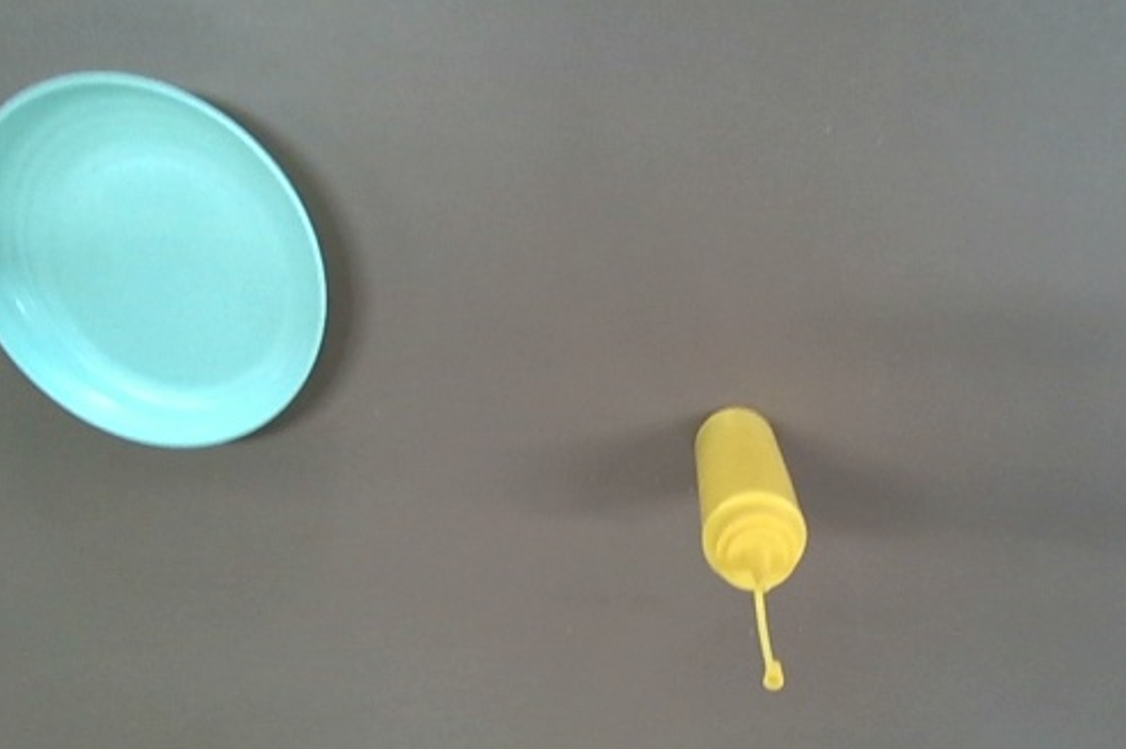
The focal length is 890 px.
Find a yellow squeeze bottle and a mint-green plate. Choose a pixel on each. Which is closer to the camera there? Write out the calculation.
Yellow squeeze bottle: at (745, 492), depth: about 40.9 cm
Mint-green plate: at (142, 261), depth: about 49.5 cm
Compare the depths: 40.9 < 49.5
Answer: yellow squeeze bottle
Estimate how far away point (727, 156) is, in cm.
46.9
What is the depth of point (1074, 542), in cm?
55.5
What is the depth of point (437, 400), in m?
0.529
